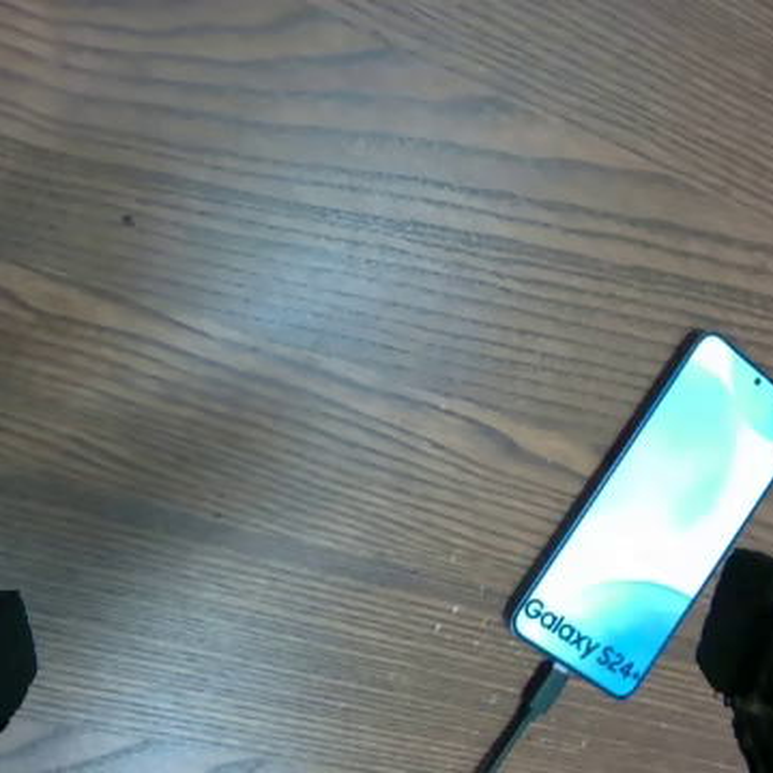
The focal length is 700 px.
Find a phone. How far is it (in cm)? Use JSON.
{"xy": [711, 439], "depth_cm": 30.5}
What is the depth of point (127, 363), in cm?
25.1
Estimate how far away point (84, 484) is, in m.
0.253
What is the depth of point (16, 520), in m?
0.249
